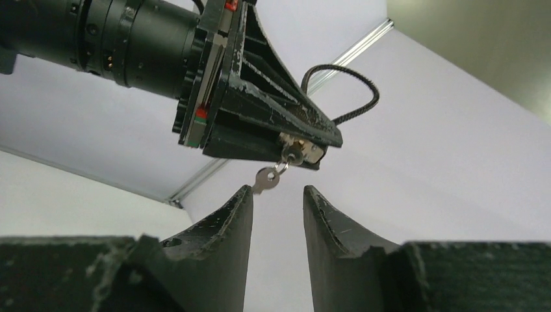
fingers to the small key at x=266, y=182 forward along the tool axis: 2.0 centimeters
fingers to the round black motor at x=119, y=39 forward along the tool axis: 6.2 centimeters
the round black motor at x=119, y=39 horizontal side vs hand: left
